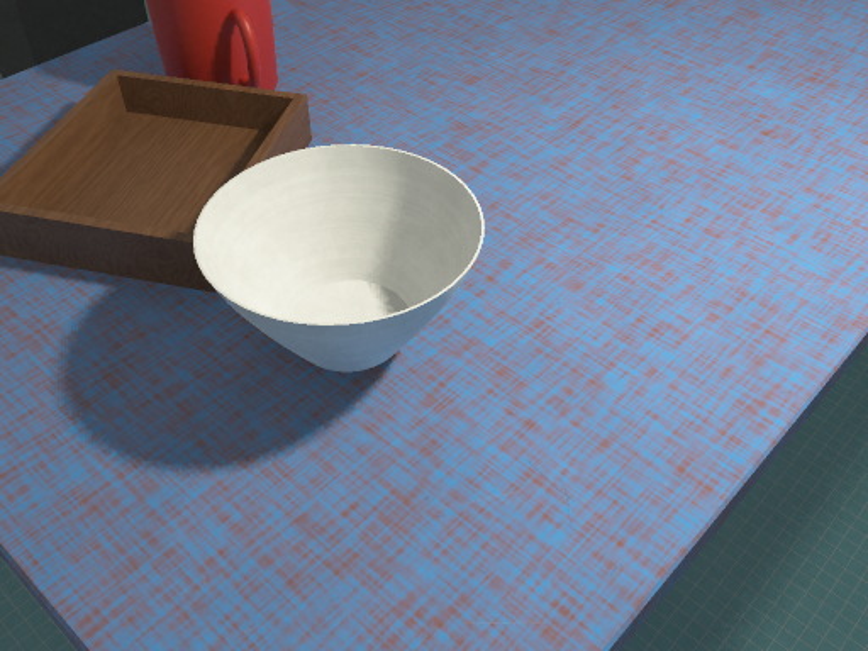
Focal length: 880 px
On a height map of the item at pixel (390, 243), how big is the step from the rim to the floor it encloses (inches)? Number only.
2.9
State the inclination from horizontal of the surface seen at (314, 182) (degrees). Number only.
64
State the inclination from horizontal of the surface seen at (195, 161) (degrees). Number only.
0
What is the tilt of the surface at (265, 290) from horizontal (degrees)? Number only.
59
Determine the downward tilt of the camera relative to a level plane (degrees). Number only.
44
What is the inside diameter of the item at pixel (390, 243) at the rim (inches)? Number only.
6.1
